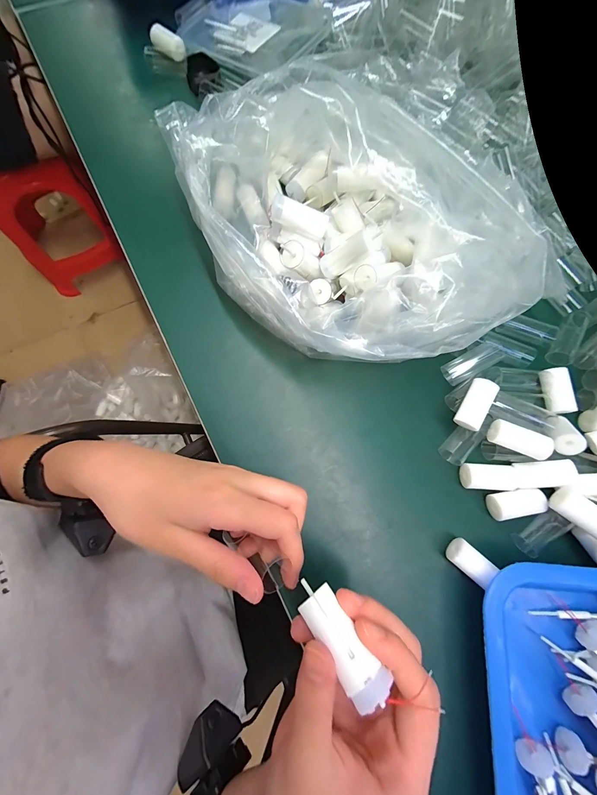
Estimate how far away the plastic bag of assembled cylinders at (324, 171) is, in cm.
25.5
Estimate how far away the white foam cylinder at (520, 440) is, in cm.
24.6
